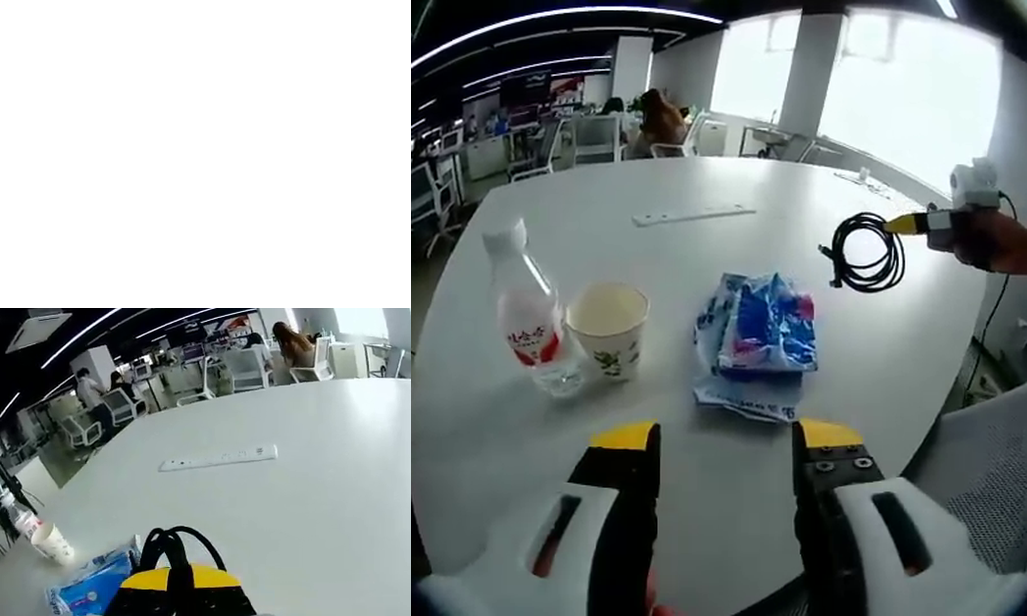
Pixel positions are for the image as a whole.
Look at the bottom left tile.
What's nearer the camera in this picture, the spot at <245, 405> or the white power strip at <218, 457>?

The white power strip at <218, 457>.

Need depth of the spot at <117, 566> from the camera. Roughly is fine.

About 0.24 m.

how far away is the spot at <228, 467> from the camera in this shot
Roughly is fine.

About 0.45 m.

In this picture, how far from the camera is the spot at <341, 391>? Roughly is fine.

About 0.66 m.

